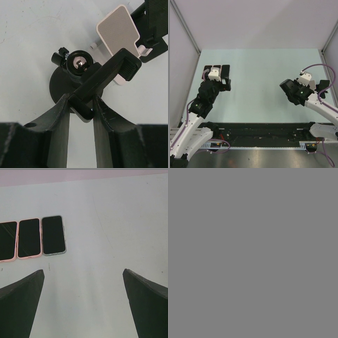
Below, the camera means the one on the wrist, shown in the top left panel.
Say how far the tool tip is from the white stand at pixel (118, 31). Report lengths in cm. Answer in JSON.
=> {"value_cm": 14.7}
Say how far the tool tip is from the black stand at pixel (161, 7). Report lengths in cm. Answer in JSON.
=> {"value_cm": 22.3}
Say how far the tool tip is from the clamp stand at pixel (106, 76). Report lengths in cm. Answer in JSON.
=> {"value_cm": 3.3}
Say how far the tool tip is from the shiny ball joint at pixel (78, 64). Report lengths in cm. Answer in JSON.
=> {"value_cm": 4.7}
